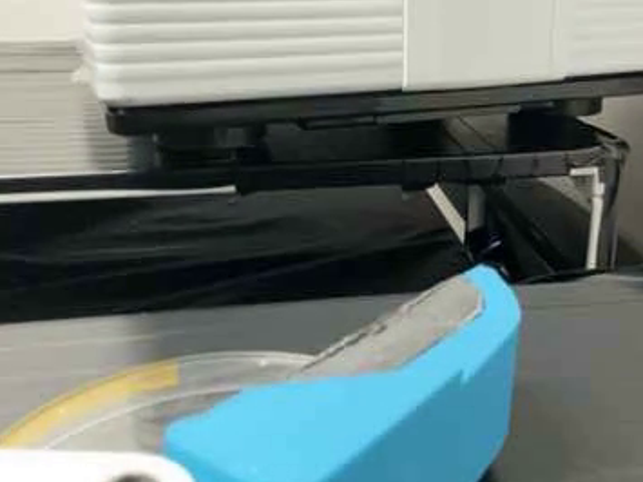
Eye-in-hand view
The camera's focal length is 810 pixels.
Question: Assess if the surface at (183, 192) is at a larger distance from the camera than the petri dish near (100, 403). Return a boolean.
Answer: True

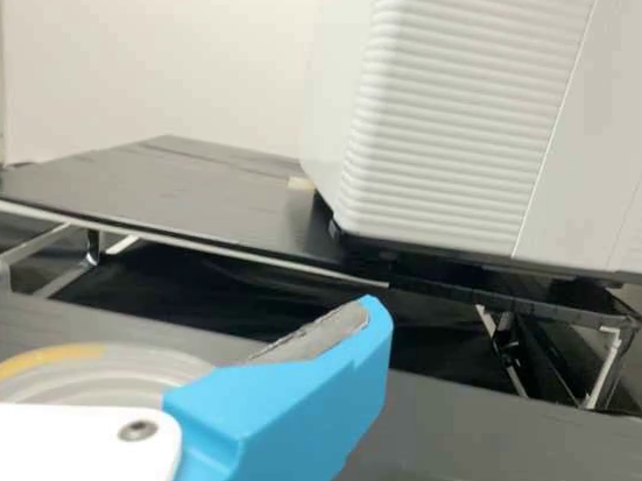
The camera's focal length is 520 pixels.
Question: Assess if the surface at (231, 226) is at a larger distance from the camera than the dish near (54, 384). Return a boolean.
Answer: True

